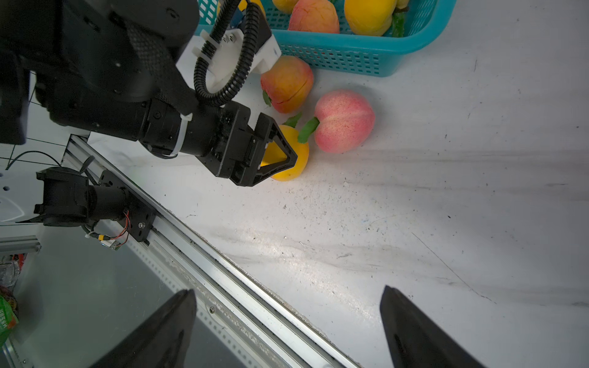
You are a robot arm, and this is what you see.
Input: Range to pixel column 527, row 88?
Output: Somewhere near 22.9cm.
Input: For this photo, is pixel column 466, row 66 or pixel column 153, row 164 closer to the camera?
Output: Pixel column 466, row 66, I think.
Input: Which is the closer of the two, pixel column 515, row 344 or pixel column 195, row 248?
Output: Looks like pixel column 515, row 344.
